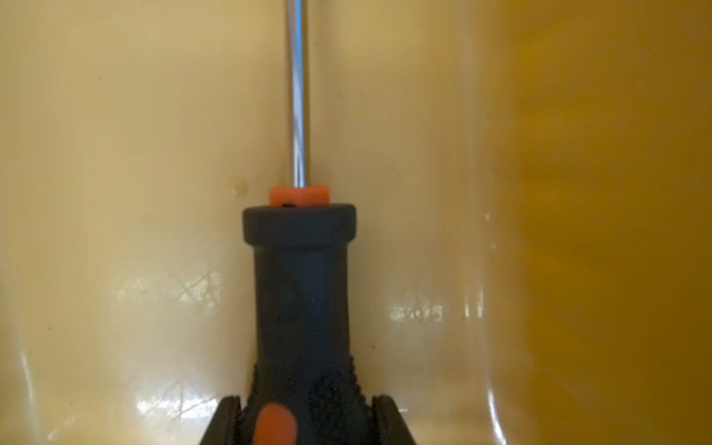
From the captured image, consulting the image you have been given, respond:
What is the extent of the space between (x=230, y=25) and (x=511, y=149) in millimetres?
77

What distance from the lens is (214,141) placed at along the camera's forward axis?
97mm

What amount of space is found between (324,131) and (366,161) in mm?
14

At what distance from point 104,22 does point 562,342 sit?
0.436 ft

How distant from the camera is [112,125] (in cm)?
9.3

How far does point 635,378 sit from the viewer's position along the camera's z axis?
0.079 meters

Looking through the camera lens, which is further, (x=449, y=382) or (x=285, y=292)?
(x=449, y=382)

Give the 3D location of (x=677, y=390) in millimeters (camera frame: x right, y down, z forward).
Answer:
(53, 26, 71)

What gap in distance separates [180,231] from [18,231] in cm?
4.1

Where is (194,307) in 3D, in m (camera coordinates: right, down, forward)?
(-0.044, 0.021, 0.103)

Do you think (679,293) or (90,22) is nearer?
(679,293)

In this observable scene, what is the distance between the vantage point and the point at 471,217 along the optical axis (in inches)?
4.28

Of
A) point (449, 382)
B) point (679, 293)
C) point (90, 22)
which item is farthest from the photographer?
point (449, 382)

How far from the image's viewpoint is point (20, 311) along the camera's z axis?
95 mm

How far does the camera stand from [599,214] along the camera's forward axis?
0.262 feet

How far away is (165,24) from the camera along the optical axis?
0.300ft

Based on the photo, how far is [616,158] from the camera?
0.243 feet

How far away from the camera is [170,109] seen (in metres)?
0.095

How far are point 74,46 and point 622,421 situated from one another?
14.6 cm

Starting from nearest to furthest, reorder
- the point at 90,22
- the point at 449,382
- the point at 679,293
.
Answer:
1. the point at 679,293
2. the point at 90,22
3. the point at 449,382

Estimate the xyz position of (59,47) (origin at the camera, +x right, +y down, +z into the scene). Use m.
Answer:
(-0.075, -0.041, 0.088)

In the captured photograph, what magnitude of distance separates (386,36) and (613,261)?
69 mm

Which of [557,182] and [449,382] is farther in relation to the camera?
[449,382]
